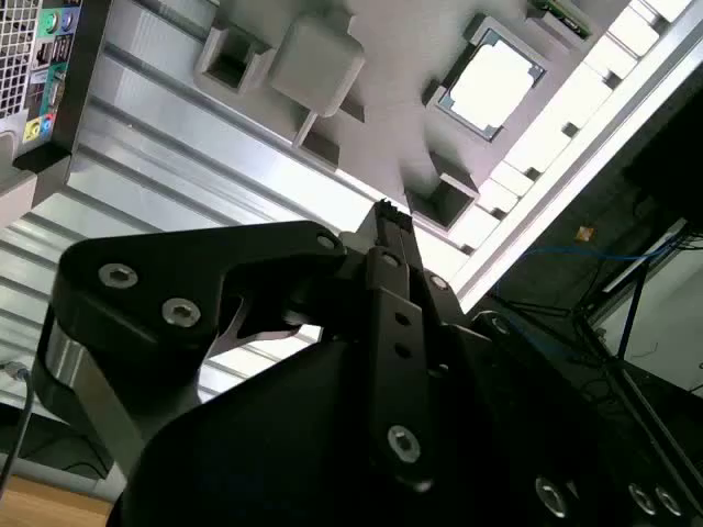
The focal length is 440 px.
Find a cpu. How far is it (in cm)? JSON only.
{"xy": [494, 82], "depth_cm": 27.7}
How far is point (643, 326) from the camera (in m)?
1.324
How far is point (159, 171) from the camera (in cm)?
33.1
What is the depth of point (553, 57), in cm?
27.9
